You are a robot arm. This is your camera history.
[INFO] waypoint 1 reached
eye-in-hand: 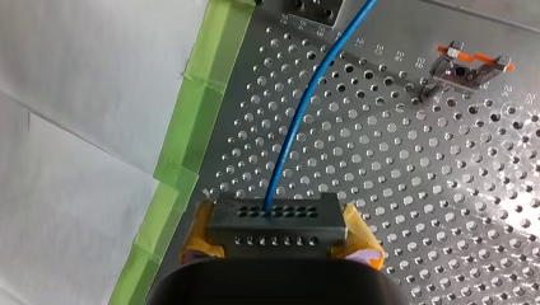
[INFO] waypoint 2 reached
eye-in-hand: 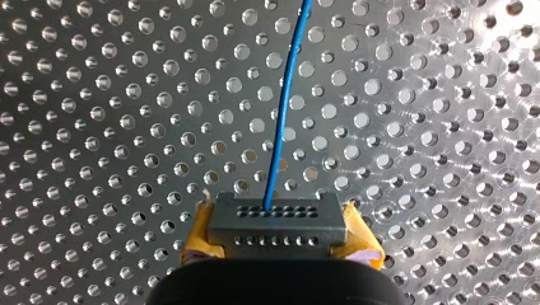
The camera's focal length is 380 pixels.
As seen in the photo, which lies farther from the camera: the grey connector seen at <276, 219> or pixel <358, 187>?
Pixel <358, 187>, it's more distant.
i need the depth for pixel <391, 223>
It's roughly 9.3 inches from the lens.
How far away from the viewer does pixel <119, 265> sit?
Approximately 10.3 inches.
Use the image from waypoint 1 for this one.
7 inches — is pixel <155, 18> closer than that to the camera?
Nope
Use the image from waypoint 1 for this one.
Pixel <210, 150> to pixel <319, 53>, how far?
About 6.0 inches, straight-line.
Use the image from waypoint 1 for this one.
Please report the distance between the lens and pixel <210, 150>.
Looks like 16.4 inches.
